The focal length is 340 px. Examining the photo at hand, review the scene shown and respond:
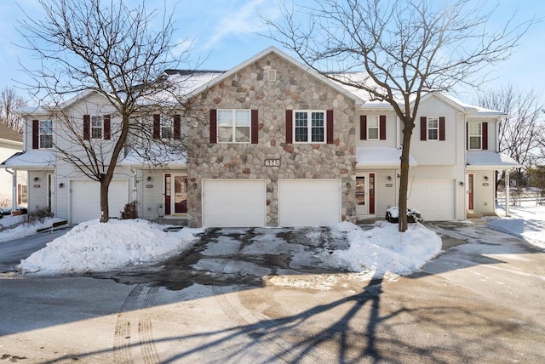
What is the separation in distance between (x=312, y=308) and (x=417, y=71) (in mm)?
8894

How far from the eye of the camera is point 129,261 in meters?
8.77

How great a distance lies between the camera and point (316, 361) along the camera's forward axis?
3947 millimetres

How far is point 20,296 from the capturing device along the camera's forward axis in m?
6.23

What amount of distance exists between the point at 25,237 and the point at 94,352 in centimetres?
1168

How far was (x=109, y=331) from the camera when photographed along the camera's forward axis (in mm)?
4750

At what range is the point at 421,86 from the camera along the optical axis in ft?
36.1

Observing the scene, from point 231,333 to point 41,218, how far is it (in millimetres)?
14599

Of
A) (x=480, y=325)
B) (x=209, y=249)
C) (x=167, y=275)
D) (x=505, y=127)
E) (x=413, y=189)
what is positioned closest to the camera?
(x=480, y=325)

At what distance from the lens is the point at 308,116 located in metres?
14.4

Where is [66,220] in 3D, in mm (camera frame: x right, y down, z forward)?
(-9937, 1872, 16188)

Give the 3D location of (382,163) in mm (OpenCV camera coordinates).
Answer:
(4953, -822, 15047)

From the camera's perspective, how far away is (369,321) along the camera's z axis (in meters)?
5.14

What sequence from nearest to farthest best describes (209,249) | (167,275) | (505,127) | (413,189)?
(167,275), (209,249), (413,189), (505,127)

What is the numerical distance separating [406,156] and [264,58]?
7.16m

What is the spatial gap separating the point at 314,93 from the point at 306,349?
11753 mm

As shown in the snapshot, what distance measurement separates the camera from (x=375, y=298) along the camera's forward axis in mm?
6191

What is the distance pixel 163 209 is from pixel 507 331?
14724 mm

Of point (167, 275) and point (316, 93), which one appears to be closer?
point (167, 275)

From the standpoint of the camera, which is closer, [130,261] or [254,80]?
[130,261]

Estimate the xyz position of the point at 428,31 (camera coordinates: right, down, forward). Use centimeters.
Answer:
(508, -488, 1088)

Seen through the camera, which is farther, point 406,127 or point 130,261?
point 406,127

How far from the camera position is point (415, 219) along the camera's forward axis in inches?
555
